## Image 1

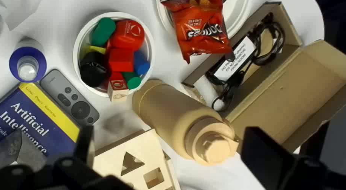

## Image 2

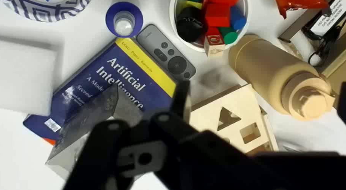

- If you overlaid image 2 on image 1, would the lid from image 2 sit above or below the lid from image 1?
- Above
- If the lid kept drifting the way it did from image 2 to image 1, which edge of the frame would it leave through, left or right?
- Left
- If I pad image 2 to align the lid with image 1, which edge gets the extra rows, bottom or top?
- Top
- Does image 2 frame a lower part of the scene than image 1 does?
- Yes
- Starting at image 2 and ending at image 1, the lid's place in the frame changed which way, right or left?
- Left
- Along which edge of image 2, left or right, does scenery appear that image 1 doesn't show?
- Left
